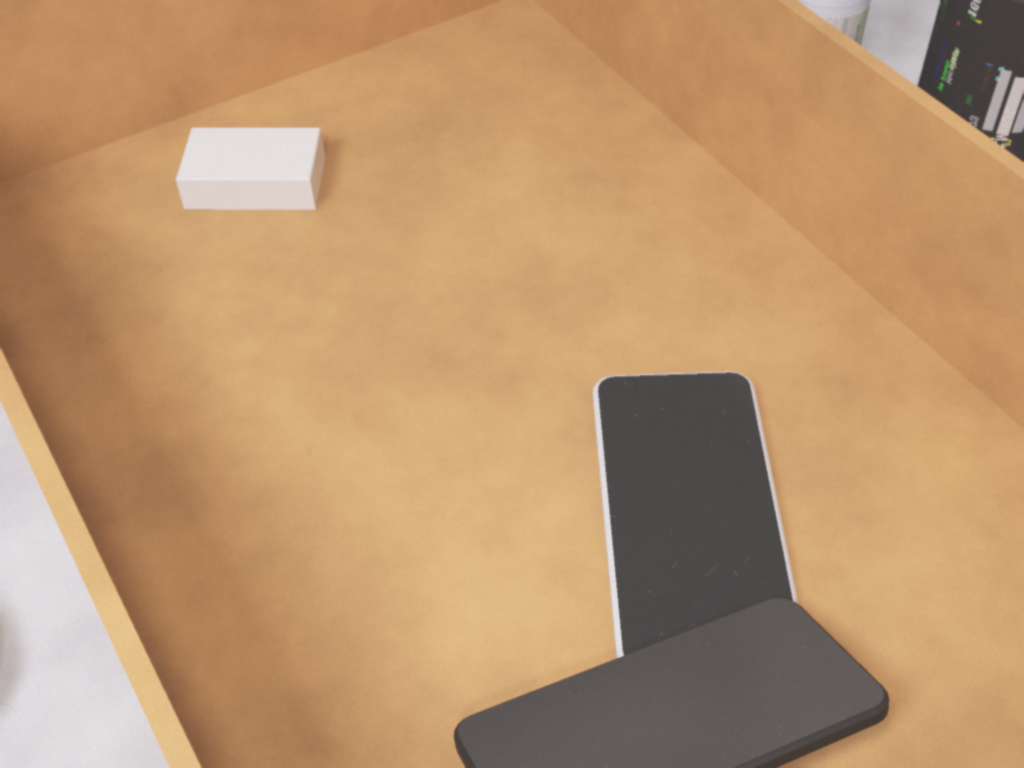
How far is the phone at (x=685, y=503) from the box at (x=252, y=168)? [centimeters] Leave out the unit.

30.2

Tell me how far into the scene the phone at (x=685, y=503) sits, measured from the camera. [centimeters] Leave out the unit.

54.8

Depth estimate for the point at (x=450, y=118), please. [centimeters] Leave out the unit.

74.0

For this image, is the camera closer to the box at (x=252, y=168) or not, when compared with the point at (x=912, y=486)? (yes/no)

No.

Say which is more distant from the camera: the point at (x=848, y=626) or the point at (x=347, y=195).

point at (x=347, y=195)

From the camera, how far is the point at (x=214, y=513)? [centimeters] Leave out the unit.

56.0

